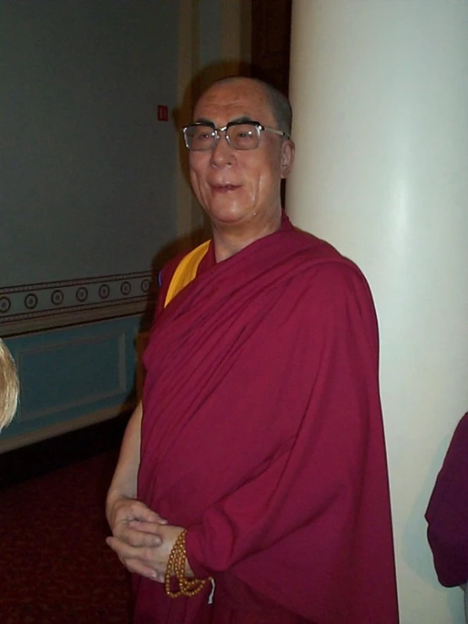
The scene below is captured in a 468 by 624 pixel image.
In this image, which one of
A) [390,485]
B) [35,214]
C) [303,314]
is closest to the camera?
[303,314]

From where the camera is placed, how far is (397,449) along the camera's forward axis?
1225mm

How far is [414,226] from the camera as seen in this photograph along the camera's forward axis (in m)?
1.15

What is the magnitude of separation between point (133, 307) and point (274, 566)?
9.27ft

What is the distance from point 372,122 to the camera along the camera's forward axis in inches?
45.1

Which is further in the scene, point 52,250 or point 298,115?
point 52,250

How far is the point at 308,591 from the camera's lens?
104 cm

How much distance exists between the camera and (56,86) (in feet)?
10.4

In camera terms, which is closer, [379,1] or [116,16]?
[379,1]

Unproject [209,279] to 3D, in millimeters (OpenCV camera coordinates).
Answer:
(-48, -64, 1173)

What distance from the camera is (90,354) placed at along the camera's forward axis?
3.55 meters

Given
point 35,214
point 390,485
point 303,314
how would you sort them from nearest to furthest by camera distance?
point 303,314 → point 390,485 → point 35,214

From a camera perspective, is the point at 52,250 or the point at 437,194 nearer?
the point at 437,194

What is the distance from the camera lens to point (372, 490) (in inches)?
41.7

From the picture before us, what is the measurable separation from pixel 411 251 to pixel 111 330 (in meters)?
2.72

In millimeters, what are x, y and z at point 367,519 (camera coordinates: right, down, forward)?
(235, 364, 1063)

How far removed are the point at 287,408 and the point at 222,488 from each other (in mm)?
184

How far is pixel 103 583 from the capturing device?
7.95 ft

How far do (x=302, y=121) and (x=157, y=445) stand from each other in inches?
28.0

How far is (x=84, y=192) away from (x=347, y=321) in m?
2.66

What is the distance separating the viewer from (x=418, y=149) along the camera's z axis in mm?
1126

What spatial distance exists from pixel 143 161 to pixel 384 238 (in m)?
2.75

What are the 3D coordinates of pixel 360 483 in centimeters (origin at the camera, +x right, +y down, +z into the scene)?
(22, 29, 104)
